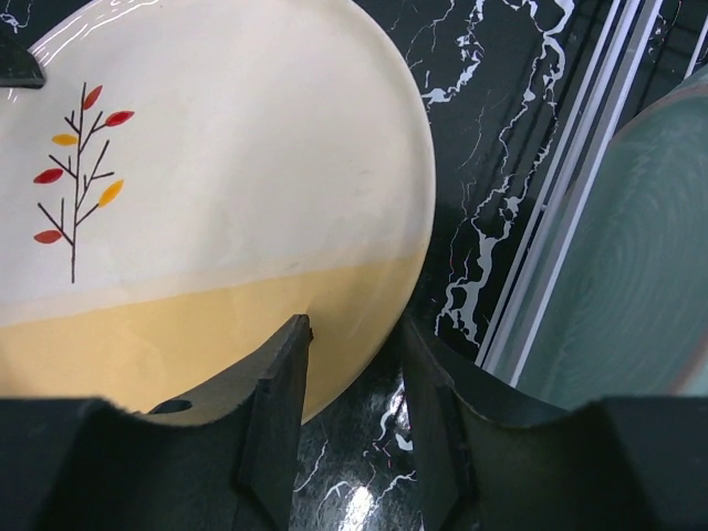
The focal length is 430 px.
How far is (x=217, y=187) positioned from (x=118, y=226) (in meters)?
0.047

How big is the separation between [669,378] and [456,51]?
23.9cm

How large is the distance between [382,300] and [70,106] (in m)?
0.166

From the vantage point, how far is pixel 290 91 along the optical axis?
18.6cm

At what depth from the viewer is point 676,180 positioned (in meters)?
0.119

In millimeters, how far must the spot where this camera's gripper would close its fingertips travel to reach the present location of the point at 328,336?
23

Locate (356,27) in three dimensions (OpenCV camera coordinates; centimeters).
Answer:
(-0.1, -10.2, 18.0)

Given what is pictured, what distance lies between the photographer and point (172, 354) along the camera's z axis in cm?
17.9

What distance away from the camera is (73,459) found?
0.033 metres

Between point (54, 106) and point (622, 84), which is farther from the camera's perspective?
point (622, 84)

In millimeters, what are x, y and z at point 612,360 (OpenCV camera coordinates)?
(66, 24, 112)

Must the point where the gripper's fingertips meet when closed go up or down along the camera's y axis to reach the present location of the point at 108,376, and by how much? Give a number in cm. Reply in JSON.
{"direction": "down", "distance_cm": 2.5}

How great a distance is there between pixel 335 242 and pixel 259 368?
0.282 feet

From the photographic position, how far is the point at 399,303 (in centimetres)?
16.2

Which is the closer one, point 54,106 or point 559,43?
point 54,106

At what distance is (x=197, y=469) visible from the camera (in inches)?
2.07

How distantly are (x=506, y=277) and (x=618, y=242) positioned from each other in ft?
0.404

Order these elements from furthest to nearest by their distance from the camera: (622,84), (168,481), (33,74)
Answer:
(622,84) > (33,74) > (168,481)

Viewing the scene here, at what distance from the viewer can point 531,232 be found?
258 millimetres

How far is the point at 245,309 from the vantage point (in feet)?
0.586

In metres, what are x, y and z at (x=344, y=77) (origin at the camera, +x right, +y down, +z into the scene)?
(-0.006, -0.080, 0.180)

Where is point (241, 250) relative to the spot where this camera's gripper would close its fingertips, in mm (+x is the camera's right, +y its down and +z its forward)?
(-48, -28, 34)

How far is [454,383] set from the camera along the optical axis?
87mm

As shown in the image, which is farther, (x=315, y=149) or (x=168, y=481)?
(x=315, y=149)

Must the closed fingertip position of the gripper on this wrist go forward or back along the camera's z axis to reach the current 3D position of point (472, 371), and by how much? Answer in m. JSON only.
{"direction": "back", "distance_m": 0.055}

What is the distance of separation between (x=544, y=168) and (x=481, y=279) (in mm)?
78

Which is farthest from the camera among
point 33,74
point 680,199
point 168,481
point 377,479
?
point 377,479
